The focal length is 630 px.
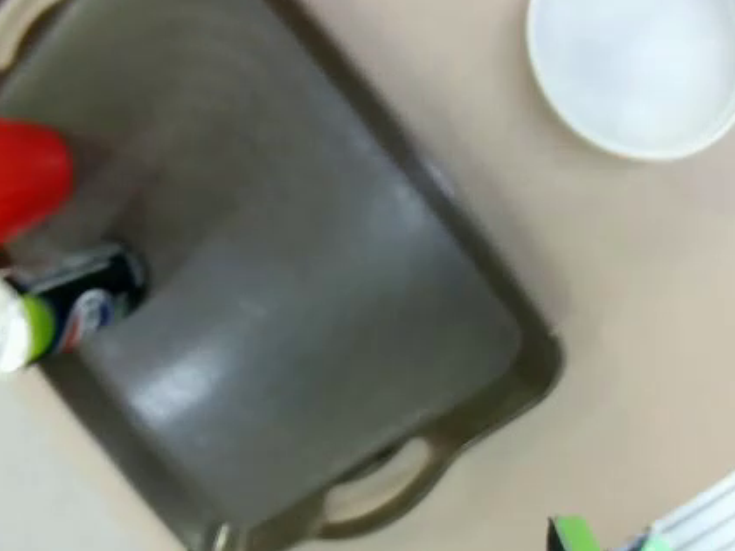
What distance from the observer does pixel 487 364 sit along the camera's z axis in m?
0.332

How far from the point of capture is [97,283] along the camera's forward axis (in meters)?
0.329

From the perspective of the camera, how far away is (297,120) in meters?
0.325

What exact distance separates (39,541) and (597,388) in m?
0.452

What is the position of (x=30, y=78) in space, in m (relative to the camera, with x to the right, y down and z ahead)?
(-0.208, -0.126, 0.340)

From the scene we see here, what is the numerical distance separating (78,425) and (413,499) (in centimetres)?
23.6

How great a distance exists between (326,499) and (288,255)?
153 mm

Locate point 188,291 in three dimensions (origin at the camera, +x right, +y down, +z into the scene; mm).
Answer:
(-104, 9, 355)

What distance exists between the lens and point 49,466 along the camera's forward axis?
420mm

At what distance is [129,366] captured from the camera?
375 mm

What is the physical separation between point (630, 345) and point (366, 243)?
17.1 cm

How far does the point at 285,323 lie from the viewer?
0.349 meters

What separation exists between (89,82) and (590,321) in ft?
1.072

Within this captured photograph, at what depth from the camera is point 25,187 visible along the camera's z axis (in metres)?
0.308

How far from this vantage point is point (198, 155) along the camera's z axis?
13.20 inches

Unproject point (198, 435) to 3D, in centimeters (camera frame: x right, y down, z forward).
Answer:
(-10.7, 10.1, 37.9)

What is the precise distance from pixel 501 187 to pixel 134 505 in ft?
1.076

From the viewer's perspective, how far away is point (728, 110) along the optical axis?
31.7cm
